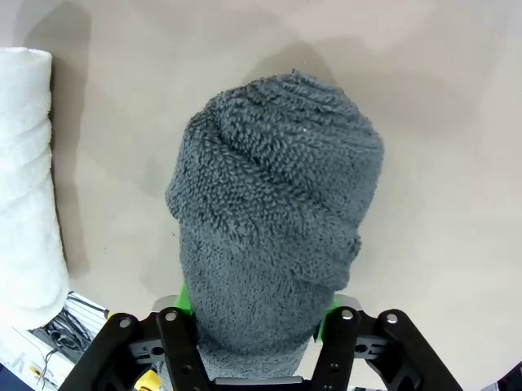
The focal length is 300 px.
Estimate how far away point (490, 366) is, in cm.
20.6
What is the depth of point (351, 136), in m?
0.082
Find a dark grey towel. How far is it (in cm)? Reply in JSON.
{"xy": [276, 227], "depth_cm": 8.3}
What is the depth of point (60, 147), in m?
0.161
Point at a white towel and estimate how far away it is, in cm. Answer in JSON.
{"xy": [29, 171], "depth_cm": 13.7}
